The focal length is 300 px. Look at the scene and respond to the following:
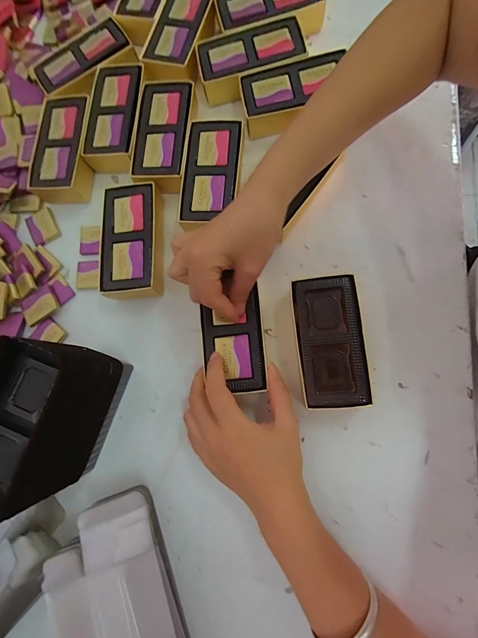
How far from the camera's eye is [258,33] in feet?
1.06

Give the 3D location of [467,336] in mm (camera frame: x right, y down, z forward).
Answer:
(210, 16, 273)

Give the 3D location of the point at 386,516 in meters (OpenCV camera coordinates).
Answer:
(0.128, 0.171, 0.258)

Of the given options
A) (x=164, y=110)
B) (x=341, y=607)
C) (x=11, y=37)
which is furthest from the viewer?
(x=11, y=37)

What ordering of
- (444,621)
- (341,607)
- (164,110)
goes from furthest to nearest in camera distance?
(164,110) → (444,621) → (341,607)

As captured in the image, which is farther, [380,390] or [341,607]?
[380,390]

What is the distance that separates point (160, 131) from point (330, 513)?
0.41 metres

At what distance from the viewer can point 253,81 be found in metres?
0.31

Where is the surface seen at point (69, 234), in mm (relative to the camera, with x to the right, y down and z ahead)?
(-195, -97, 342)

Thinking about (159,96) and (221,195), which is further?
(159,96)

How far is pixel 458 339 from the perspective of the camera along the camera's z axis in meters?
0.28

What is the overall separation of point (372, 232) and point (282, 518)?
0.27 metres

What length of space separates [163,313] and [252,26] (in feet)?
1.07

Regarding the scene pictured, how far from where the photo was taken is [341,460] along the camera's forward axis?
27.0 cm

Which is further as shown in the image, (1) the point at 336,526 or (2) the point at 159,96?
(2) the point at 159,96

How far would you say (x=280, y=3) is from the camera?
1.083 ft

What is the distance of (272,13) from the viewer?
1.059 ft

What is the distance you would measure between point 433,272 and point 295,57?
26.4 cm

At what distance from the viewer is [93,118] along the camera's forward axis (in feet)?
1.09

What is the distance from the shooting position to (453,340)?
0.902 feet

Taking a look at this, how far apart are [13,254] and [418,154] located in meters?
0.45

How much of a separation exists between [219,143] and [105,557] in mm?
386

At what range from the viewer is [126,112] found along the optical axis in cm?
32.6
